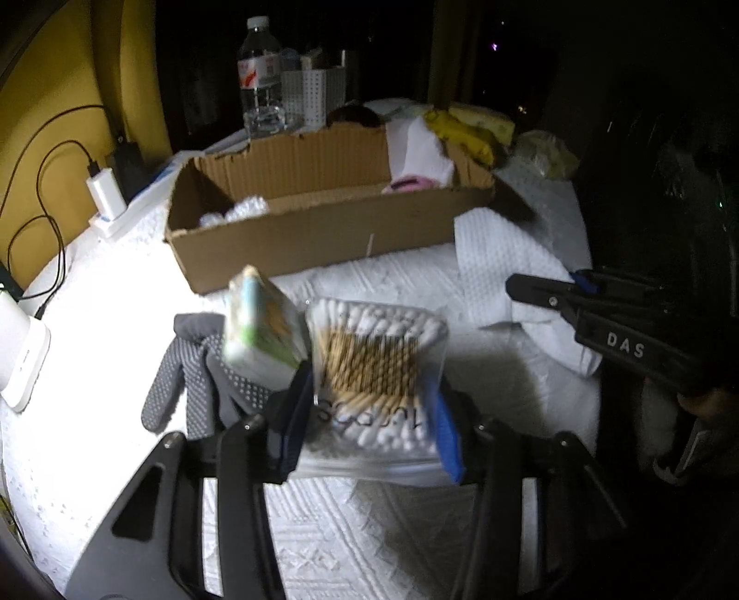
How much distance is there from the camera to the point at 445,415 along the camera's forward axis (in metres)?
0.084

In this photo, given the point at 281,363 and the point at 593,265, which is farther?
the point at 593,265

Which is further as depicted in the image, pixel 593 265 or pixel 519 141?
pixel 519 141

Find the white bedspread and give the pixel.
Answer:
(116, 296)

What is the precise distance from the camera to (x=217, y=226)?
14.8cm

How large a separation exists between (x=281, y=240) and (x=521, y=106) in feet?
5.661

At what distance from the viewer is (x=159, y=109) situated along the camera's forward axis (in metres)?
0.244

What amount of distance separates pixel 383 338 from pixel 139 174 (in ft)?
1.161

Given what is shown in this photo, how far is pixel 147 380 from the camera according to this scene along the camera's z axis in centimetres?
14.6

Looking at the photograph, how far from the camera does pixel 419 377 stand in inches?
4.11

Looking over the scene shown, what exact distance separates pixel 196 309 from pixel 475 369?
8.18 inches

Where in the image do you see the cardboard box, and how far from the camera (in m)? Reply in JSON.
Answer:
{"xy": [324, 231], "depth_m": 0.189}

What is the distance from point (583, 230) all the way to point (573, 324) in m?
0.301

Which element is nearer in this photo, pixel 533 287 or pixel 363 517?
pixel 363 517

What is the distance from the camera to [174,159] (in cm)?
30.8

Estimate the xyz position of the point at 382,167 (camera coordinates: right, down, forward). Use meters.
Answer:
(0.017, -0.147, 0.295)

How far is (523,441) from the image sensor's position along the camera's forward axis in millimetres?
69

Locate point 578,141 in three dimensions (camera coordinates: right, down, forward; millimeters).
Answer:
(1531, -1135, 1385)

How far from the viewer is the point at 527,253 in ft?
0.549
